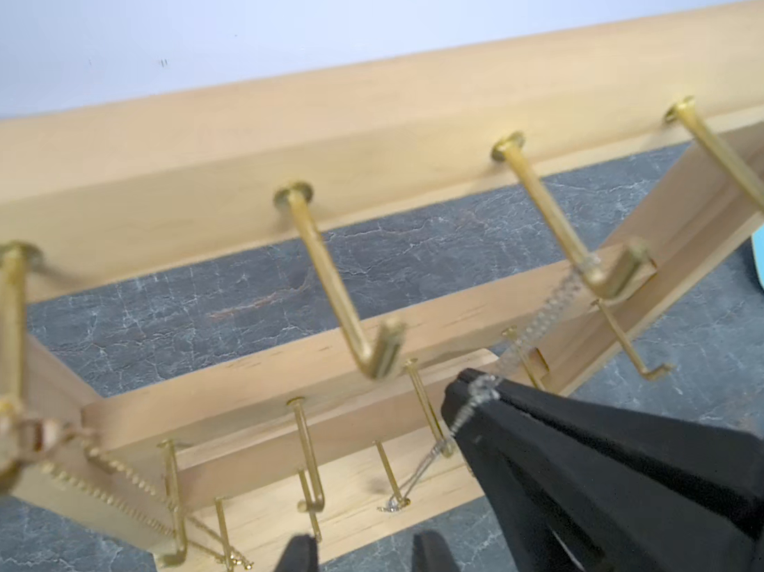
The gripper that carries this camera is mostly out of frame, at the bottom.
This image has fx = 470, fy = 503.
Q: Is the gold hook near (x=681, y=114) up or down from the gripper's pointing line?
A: It's up.
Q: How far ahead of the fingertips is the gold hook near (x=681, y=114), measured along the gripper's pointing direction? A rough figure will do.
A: 4 cm ahead.
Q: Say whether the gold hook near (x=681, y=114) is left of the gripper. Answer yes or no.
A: No
